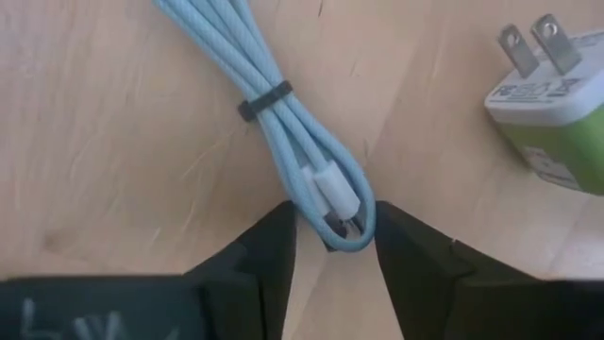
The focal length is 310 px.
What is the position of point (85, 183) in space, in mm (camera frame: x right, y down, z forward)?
(-65, 5, 91)

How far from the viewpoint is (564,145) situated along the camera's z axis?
0.082 metres

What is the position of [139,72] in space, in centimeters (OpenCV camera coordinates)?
(-4.6, -2.7, 8.6)

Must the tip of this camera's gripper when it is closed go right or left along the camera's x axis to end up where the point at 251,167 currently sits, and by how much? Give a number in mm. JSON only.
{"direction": "left", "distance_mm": 26}

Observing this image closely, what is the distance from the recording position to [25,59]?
8.2 centimetres

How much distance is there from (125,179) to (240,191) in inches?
1.34

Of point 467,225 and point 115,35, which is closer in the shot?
point 115,35

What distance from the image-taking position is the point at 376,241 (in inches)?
4.06

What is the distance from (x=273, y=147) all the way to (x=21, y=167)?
7.3 cm

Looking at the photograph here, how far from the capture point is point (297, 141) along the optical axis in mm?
88

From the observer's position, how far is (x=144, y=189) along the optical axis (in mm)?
93

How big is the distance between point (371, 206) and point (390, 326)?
5.5 centimetres

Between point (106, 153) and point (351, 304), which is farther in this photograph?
point (351, 304)

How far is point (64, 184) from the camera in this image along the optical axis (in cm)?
9.0

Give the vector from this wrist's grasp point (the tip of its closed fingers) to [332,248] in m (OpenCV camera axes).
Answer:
(-0.001, 0.007, -0.012)

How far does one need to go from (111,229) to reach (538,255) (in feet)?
0.506

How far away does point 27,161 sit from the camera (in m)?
0.087

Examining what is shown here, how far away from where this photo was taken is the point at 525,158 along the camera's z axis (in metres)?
0.100

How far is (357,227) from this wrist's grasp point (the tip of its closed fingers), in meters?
0.014

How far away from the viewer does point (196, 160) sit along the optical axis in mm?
93

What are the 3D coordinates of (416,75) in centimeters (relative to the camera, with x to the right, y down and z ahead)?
(3.6, -2.9, 9.6)

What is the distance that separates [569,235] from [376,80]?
3.94 inches

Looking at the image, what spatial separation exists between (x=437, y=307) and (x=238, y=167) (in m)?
0.065

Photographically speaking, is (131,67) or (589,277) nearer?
(131,67)

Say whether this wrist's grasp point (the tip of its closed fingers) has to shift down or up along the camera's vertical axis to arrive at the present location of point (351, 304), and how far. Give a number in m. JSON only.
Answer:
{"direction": "down", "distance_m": 0.032}
